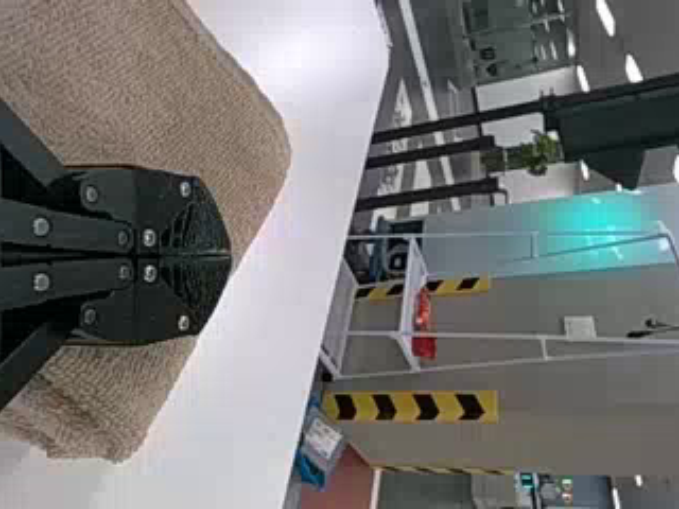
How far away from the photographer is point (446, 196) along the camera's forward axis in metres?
2.063

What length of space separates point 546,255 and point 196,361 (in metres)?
2.133

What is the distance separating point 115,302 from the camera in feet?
0.514

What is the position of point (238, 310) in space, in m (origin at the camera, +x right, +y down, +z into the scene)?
(-0.065, 0.037, 0.309)

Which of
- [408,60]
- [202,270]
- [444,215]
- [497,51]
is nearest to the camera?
[202,270]

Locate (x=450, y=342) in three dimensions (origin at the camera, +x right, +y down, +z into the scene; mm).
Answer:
(519, 409, 2102)

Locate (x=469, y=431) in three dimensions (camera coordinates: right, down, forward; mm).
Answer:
(583, 791, 2006)

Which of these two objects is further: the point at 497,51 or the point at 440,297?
the point at 497,51

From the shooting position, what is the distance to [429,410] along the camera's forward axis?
195.3 centimetres

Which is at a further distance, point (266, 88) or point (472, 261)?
point (472, 261)

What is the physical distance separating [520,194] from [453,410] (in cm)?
894.4

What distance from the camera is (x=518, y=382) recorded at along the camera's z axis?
72.77 inches

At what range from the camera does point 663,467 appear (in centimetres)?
197.6

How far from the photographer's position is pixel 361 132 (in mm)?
562

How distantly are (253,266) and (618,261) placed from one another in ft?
7.230

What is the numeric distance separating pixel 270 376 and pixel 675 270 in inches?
86.09

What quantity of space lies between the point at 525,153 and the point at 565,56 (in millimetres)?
2125

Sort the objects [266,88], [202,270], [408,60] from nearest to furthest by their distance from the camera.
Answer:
1. [202,270]
2. [266,88]
3. [408,60]

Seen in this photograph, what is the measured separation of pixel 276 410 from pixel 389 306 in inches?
80.77

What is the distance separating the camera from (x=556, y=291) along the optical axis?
2061mm

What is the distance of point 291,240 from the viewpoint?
0.382 metres

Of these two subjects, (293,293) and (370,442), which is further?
(370,442)

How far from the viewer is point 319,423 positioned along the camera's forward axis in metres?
1.916
